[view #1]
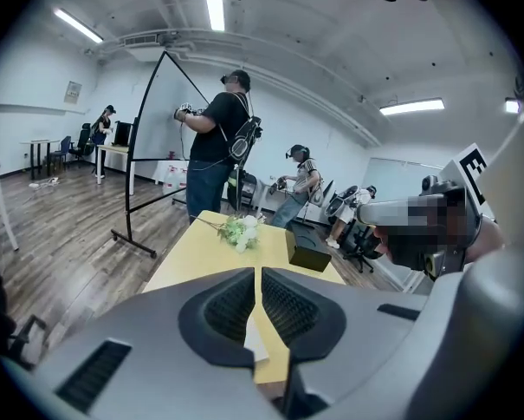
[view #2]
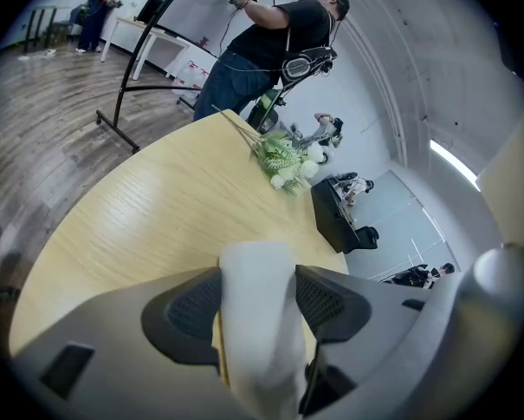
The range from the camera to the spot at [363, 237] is 77.4 in.
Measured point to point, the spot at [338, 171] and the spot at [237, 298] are 158.0 in apart.
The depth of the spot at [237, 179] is 8.4 in.
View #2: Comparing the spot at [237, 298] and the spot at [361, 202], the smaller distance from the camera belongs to the spot at [237, 298].
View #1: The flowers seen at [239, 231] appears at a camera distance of 16.8 in.
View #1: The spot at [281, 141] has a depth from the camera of 116.0 in.
